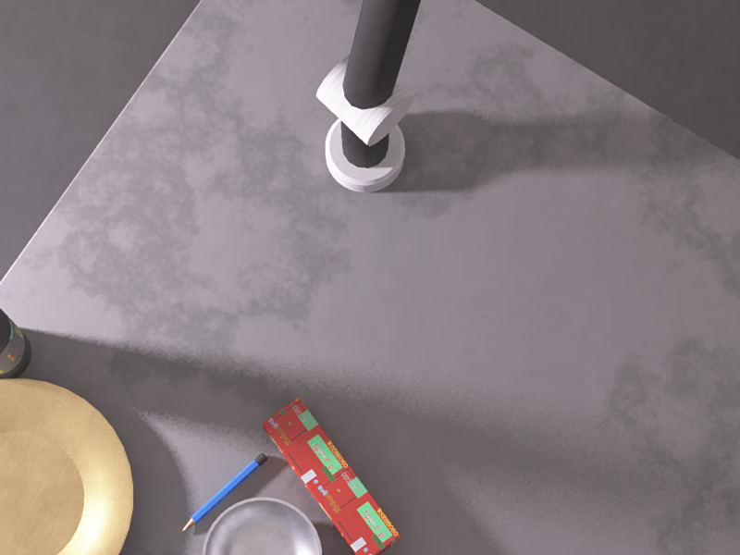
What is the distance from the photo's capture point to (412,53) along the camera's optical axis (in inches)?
79.26

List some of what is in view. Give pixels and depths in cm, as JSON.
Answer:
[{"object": "box", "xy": [331, 480], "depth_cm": 187.3}]

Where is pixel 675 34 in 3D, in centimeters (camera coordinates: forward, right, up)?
(268.4, 44.4, 35.2)

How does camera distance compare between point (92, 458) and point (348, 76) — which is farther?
point (92, 458)

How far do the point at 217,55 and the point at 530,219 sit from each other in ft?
1.259

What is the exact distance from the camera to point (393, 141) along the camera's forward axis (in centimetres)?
195.4

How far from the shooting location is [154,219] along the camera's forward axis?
197.1 cm

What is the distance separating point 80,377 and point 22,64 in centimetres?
87.1

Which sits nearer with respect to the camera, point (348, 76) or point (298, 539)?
point (348, 76)

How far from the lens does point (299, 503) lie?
6.246 feet

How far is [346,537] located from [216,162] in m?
0.429

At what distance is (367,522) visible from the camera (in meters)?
1.863

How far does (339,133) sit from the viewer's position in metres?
1.956

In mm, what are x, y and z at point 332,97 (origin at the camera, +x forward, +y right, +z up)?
(1779, -36, 173)

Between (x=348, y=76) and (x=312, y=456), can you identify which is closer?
(x=348, y=76)

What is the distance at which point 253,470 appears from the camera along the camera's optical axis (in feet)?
6.250

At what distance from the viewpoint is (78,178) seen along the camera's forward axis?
6.500ft

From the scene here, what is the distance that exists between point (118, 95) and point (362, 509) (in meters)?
1.003
